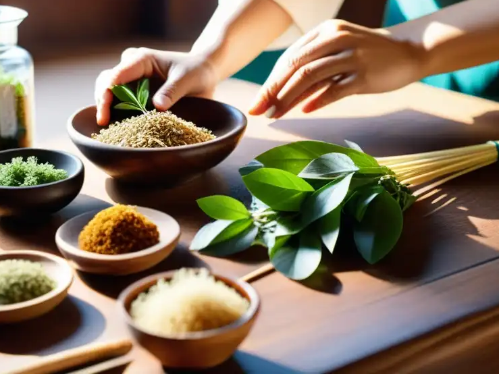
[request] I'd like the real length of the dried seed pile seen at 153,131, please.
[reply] Taking its longest dimension, the dried seed pile seen at 153,131 measures about 0.12 metres.
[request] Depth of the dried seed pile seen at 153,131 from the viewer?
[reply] In camera coordinates, the dried seed pile seen at 153,131 has a depth of 1.34 metres.
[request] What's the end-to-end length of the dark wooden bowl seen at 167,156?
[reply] The real-world length of the dark wooden bowl seen at 167,156 comes to approximately 0.15 metres.
